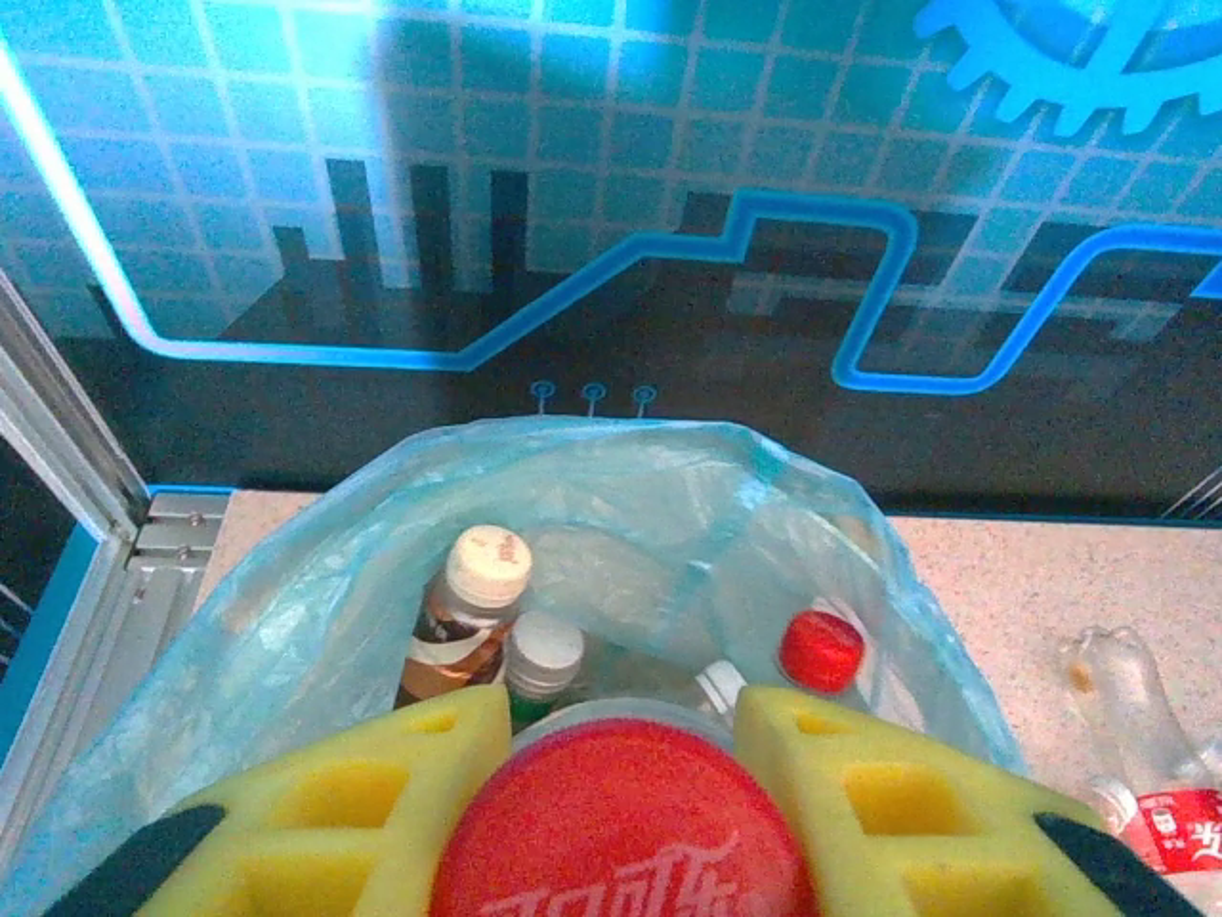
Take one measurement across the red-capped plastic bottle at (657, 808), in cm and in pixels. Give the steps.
Physical size ≈ 2.6 cm
Endpoints: (468, 808), (774, 808)
Apparent size = 774 − 468 = 306 px
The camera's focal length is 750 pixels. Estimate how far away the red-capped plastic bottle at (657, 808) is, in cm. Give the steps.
Distance = focal length × physical size ÷ apparent size = 750 × 2.6 ÷ 306 = 6.4 cm
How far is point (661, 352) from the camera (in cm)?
51.0
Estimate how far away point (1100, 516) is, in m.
0.696
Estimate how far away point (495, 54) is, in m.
0.349
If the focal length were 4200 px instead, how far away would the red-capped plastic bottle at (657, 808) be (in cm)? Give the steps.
Distance = focal length × physical size ÷ apparent size = 4200 × 2.6 ÷ 306 = 35.7 cm
